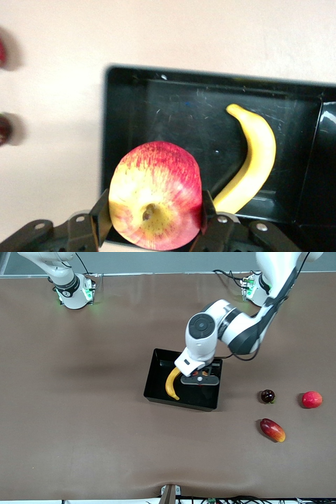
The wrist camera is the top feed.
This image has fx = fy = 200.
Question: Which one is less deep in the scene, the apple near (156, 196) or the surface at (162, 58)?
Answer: The apple near (156, 196)

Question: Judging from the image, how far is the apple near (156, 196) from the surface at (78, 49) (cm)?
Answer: 31.5 cm

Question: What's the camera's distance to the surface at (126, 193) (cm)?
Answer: 12.6 cm

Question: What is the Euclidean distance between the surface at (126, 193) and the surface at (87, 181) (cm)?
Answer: 29.3 cm

